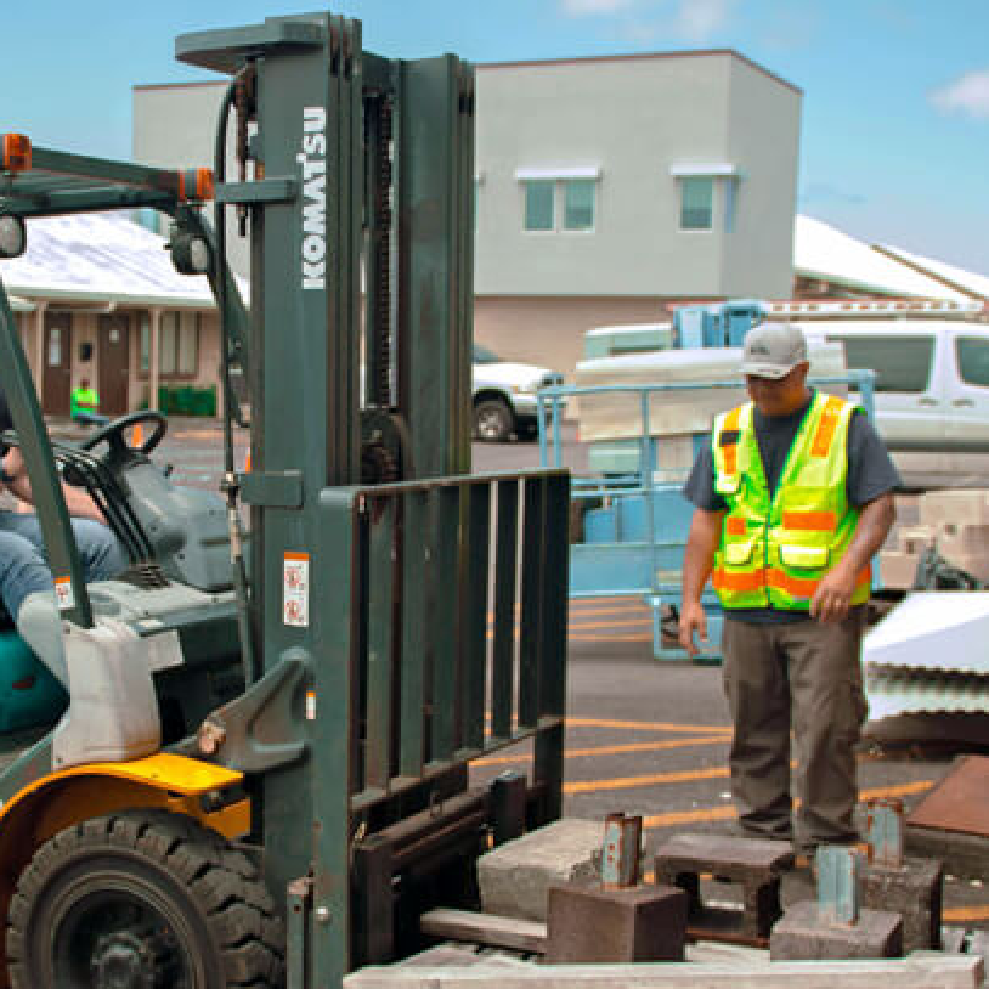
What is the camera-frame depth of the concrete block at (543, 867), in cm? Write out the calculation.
Opposite edges: (479, 894), (603, 838)
Actual span across the line of sight: about 33.9 cm
Apparent span = sqrt((603 - 479)^2 + (894 - 838)^2) = 136 px
Focal length: about 1620 px
Depth = focal length * actual span / apparent span = 1620 * 33.9 / 136 = 403.8 cm
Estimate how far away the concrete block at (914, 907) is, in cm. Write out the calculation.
Opposite edges: (905, 857), (905, 951)
Actual span across the line of sight: about 21.2 cm
Apparent span = 951 - 857 = 94 px
Depth = focal length * actual span / apparent span = 1620 * 21.2 / 94 = 365.4 cm
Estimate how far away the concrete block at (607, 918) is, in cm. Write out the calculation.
Opposite edges: (545, 923), (687, 923)
Actual span across the line of sight: about 31.2 cm
Apparent span = 687 - 545 = 142 px
Depth = focal length * actual span / apparent span = 1620 * 31.2 / 142 = 355.9 cm
